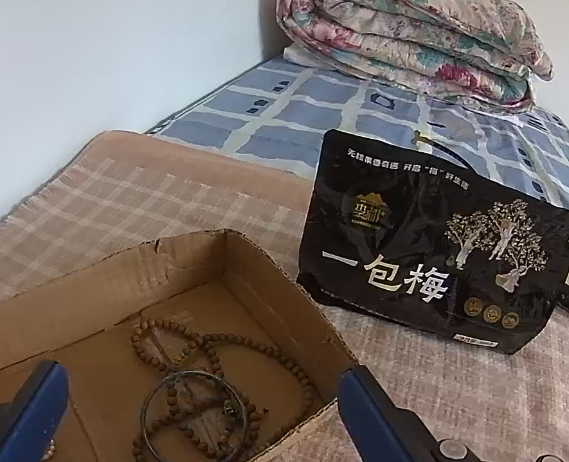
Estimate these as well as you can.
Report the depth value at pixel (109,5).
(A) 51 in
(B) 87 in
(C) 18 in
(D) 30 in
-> (C)
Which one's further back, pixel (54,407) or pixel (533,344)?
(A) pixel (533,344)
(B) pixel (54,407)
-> (A)
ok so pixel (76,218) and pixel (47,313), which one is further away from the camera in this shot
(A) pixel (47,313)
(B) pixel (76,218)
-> (B)
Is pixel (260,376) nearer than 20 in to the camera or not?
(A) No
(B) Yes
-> (B)
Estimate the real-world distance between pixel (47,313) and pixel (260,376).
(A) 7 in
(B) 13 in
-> (A)
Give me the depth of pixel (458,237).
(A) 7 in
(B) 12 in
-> (B)
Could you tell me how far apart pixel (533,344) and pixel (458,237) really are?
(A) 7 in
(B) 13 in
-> (A)
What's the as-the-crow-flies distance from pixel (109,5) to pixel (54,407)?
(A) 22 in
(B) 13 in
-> (A)
